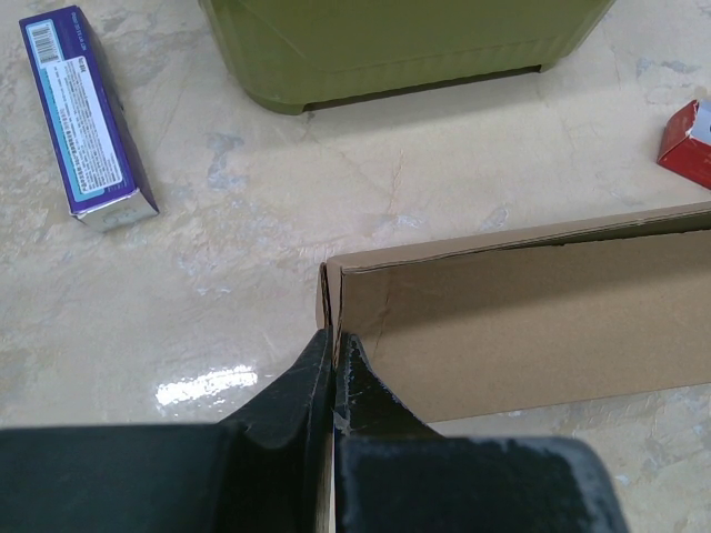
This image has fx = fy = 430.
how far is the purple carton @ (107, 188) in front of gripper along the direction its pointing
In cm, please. Still 17.2 centimeters.
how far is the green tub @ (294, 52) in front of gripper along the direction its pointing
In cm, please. Still 23.6 centimeters.
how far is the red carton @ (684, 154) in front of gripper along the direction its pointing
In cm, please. Still 24.6 centimeters.
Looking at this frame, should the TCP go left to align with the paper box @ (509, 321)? No.
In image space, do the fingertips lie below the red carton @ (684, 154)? Yes.
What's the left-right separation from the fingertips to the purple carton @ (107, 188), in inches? My estimate is 6.9 inches to the left.
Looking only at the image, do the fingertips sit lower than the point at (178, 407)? No.
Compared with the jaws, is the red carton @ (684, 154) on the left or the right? Hmm, right.
